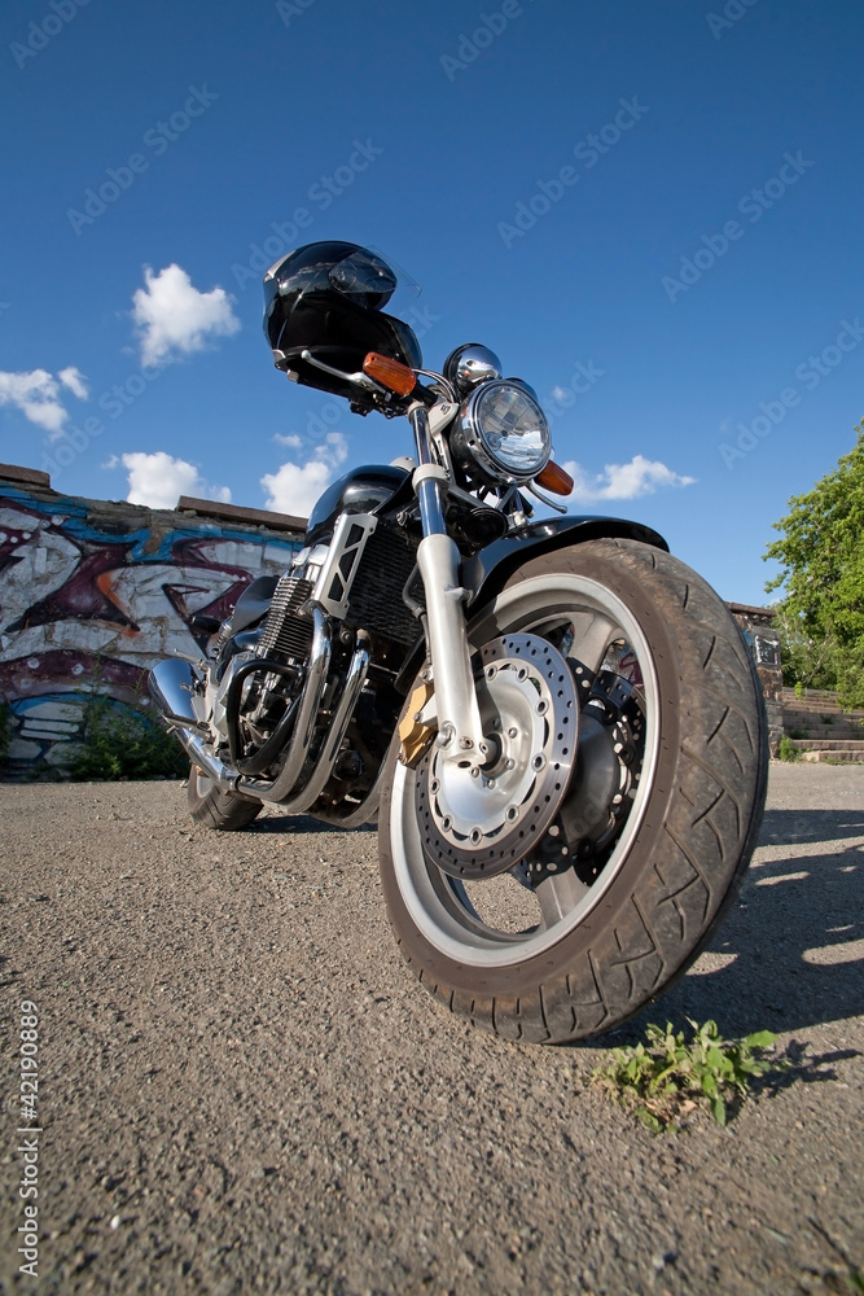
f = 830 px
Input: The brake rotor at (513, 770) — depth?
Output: The camera is 3.6 feet from the brake rotor at (513, 770).
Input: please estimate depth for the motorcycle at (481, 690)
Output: Close to 4.0 feet.
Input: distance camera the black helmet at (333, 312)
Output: About 5.2 feet.
